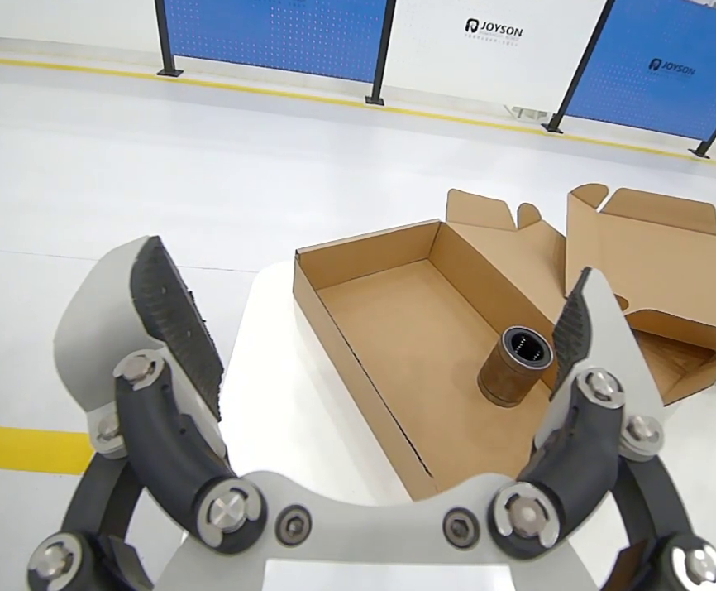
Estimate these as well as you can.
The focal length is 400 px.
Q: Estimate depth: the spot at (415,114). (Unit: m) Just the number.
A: 2.56
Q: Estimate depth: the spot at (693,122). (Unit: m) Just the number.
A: 2.69
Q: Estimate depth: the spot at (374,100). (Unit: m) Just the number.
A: 2.58
